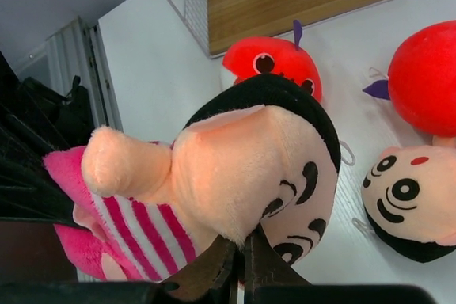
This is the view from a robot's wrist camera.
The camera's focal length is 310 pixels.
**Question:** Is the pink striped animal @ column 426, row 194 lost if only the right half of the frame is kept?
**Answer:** no

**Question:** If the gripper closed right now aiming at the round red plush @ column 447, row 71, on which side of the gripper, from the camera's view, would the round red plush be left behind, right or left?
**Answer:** right

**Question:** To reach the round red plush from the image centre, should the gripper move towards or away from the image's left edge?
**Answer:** away from

